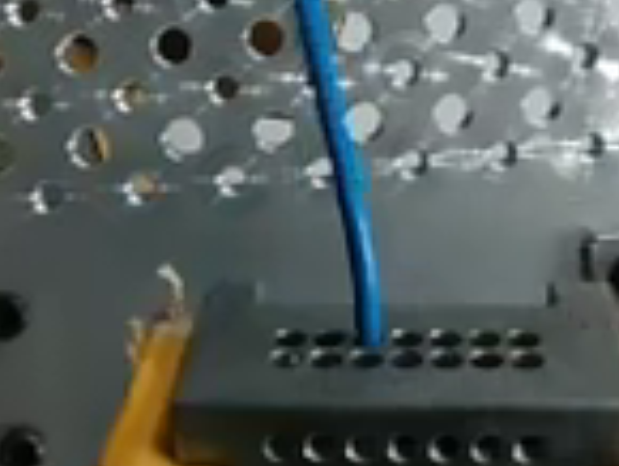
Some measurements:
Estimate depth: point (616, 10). 28.2 centimeters
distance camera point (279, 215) 28.4 centimeters
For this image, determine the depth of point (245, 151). 28.1 centimeters
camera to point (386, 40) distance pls 27.9 centimeters
